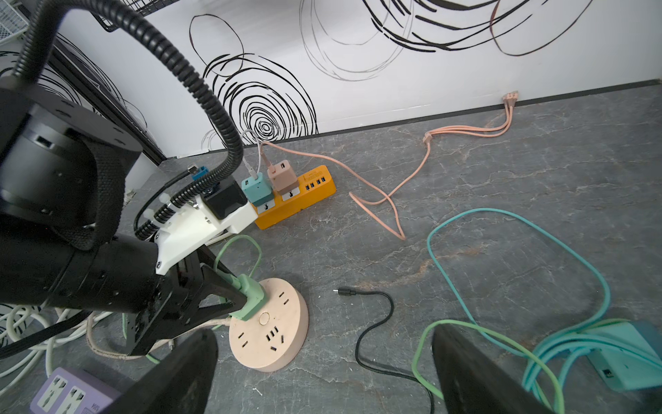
How far am I from the green plug, measured at the fingertips? Give it in cm. No need to be exact. Tell me briefly.
My estimate: 21 cm.
In this wrist-cam shot, is the round socket on the left or the right side of the fingers? Tell me briefly.
Confirmed: left.
How far forward of the tool tip is the round socket, along the tool axis? Give it in cm. No need to be exact. Tell me briefly.
12 cm or so.
